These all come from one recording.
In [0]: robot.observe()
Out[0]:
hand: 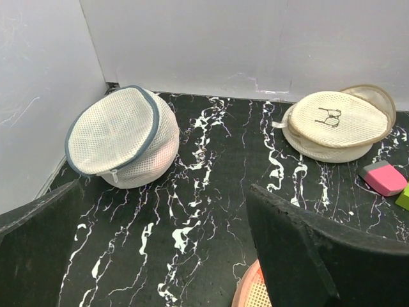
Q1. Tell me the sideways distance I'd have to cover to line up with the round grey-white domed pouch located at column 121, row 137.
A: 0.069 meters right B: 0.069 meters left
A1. B

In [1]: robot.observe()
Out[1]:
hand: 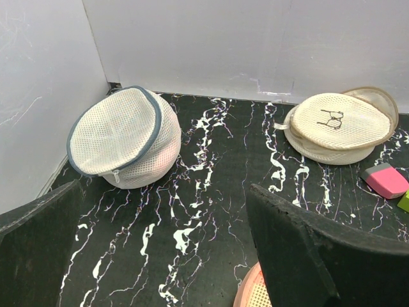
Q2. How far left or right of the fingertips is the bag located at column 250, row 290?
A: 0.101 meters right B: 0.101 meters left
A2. A

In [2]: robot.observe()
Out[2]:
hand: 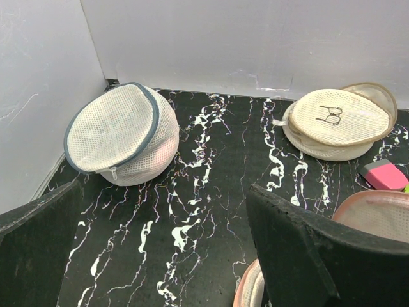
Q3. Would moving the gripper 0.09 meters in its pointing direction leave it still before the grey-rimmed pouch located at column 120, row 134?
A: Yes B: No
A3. A

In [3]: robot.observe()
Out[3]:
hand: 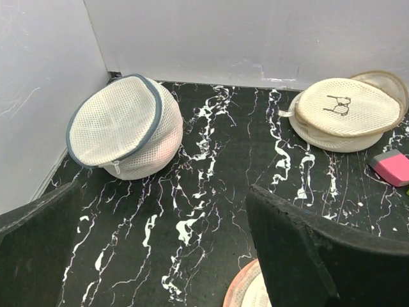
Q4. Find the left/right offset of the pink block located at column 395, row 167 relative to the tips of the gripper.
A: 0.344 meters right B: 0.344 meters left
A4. A

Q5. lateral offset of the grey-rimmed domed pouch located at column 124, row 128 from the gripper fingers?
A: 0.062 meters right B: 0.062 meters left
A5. B

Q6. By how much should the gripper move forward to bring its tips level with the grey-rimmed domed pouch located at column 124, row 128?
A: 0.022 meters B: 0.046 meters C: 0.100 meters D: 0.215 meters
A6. D

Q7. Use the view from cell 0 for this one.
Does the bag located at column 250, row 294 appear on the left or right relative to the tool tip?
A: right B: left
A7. A

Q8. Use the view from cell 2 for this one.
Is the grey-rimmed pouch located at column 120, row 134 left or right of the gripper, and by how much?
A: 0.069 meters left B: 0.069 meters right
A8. A

